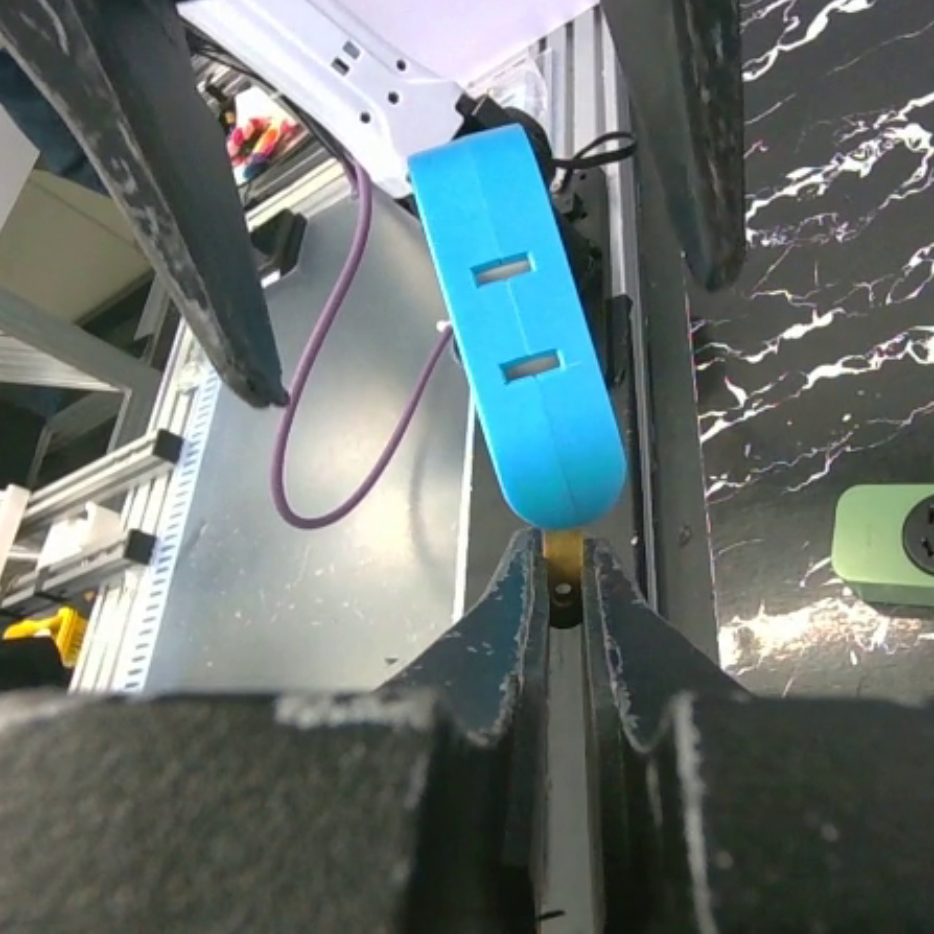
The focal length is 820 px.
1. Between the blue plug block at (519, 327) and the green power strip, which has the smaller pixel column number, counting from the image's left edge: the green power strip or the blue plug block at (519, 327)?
The blue plug block
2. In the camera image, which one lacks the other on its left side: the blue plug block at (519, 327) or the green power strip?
The blue plug block
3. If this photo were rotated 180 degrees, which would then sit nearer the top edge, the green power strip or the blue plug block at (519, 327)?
The green power strip
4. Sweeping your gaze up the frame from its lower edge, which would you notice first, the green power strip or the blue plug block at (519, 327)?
The green power strip
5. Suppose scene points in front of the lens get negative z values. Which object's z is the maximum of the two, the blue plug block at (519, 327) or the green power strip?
The blue plug block
